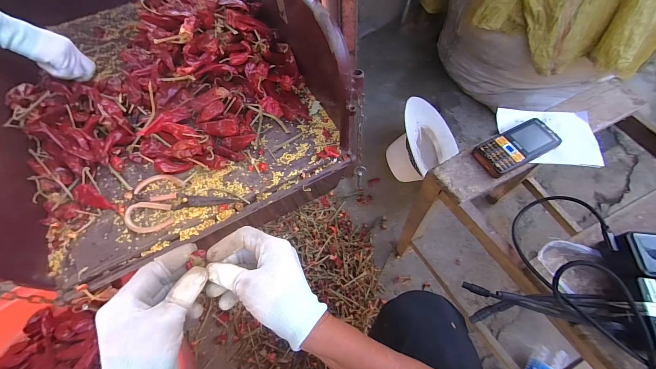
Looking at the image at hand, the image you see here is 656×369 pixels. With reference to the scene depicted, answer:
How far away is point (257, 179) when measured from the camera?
49.3cm

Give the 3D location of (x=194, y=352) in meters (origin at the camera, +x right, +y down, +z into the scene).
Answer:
(-0.331, 0.417, 0.686)

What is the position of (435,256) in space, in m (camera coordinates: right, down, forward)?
(0.308, 0.207, 0.793)

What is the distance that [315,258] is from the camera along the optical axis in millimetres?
716

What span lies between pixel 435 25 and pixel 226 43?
0.96 metres

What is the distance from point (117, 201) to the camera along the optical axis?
485 mm

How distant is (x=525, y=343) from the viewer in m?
0.67

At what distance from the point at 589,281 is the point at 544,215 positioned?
53.0cm

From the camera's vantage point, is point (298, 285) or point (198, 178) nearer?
point (298, 285)

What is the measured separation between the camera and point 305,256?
704 mm

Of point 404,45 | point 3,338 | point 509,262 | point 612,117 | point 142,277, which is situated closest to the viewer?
point 142,277

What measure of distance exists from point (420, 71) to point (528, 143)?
2.638 feet

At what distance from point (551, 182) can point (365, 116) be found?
64.5 cm

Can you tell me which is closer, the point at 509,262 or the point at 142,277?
the point at 142,277

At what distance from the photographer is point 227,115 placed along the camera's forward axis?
528 mm

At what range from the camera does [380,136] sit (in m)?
1.00

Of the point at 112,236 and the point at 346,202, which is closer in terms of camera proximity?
the point at 112,236

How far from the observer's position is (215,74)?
581 mm

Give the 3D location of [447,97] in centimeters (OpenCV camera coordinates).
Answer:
(45.9, -33.4, 106.3)

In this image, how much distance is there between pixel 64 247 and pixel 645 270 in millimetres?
787

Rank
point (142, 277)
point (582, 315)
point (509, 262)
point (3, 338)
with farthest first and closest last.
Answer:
point (3, 338), point (509, 262), point (582, 315), point (142, 277)

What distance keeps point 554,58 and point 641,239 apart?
574 millimetres

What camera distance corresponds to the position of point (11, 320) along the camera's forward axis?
2.037 ft
